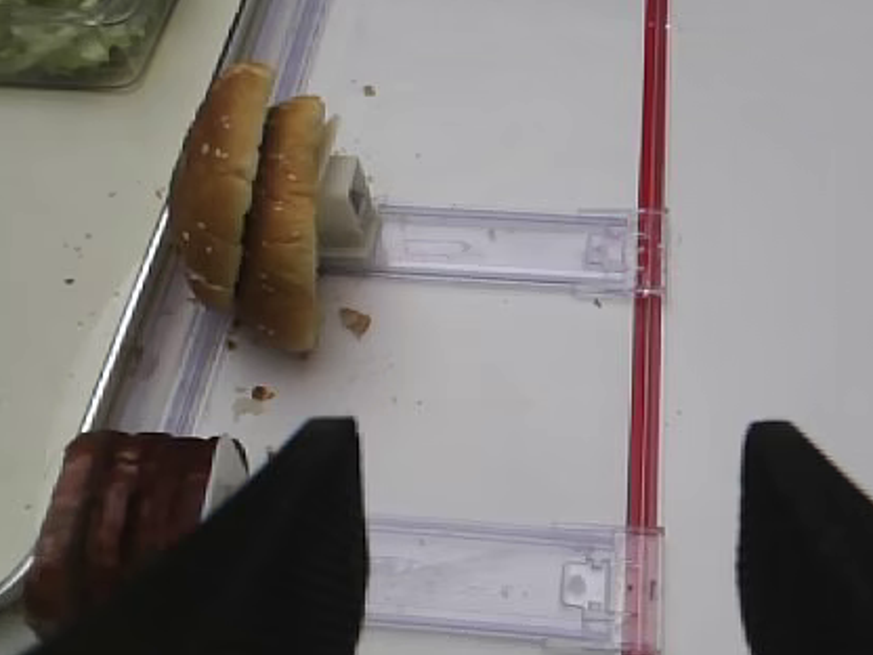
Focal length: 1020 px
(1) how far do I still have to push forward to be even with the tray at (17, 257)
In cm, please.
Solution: 27 centimeters
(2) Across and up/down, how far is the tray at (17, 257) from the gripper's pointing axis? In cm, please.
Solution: left 21 centimeters, then down 9 centimeters
